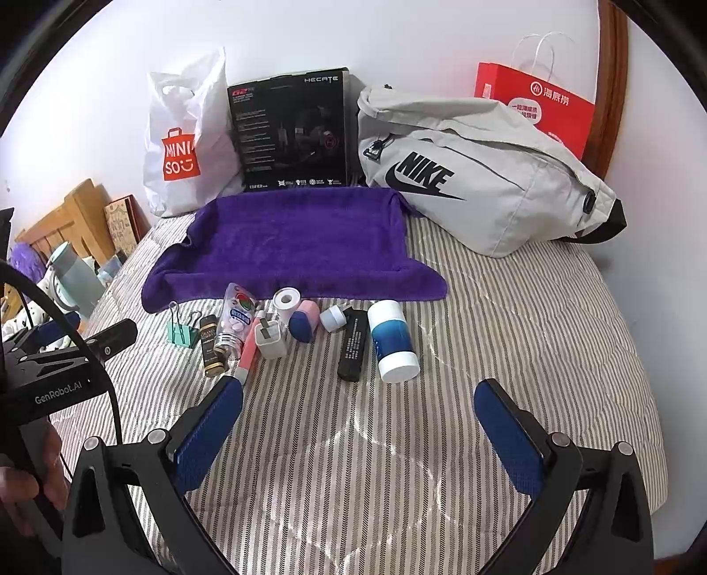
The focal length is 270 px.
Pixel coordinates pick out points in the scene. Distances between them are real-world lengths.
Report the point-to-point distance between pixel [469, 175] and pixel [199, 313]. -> approximately 15.3 in
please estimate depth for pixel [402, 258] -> approximately 11.9 in
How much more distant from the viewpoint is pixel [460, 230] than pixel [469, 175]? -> approximately 2.1 in
